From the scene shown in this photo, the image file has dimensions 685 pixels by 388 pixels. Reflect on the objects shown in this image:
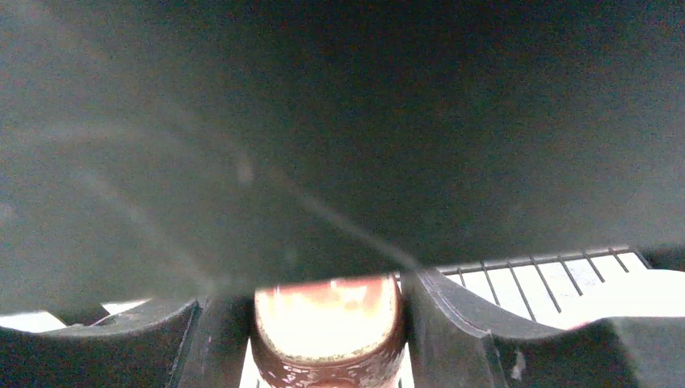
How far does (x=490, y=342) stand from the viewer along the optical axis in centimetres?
6.1

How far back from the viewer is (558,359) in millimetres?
46

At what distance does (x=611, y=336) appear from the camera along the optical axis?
0.037 metres

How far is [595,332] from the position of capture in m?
0.039

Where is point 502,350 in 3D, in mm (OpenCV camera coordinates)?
(25, 26, 56)

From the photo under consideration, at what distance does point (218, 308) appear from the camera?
97 millimetres

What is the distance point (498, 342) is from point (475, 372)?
0.015 metres

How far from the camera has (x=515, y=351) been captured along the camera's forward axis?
5.2 centimetres

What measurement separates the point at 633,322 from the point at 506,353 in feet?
0.077

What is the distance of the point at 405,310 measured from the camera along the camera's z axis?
0.112 meters

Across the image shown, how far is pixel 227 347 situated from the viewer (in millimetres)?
102

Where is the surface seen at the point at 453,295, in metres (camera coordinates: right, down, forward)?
(0.024, 0.024, 0.081)

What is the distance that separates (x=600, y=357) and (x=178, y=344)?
0.074 meters

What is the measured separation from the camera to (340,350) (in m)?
0.103

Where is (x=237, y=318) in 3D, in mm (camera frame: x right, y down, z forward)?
(-35, 39, 110)
